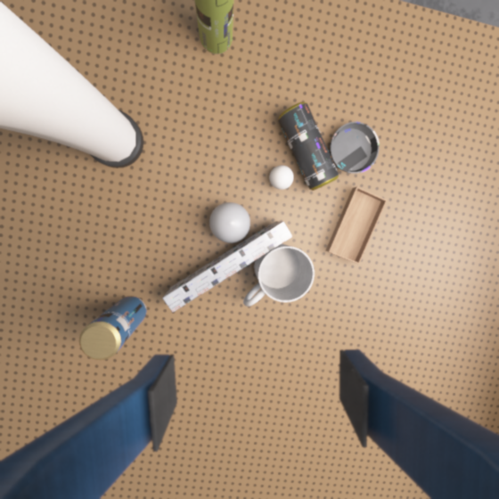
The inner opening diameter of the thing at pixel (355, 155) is 8 cm.
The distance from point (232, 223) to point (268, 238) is 6 cm.
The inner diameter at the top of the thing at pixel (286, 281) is 8 cm.
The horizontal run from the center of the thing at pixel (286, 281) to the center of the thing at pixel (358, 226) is 16 cm.
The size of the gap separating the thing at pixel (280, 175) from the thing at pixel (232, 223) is 6 cm.
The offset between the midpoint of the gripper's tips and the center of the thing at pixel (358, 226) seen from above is 23 cm.
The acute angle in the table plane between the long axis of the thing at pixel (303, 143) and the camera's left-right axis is 63 deg.
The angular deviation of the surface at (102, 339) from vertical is 90 deg.
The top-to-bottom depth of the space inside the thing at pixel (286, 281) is 8 cm.
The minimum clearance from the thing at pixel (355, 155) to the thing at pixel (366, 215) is 2 cm.
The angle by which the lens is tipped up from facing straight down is 8 deg.
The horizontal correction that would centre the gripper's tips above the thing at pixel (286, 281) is 8 cm.
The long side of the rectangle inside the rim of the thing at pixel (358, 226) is 12 cm.
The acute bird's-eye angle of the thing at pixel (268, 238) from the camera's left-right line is 32 deg.
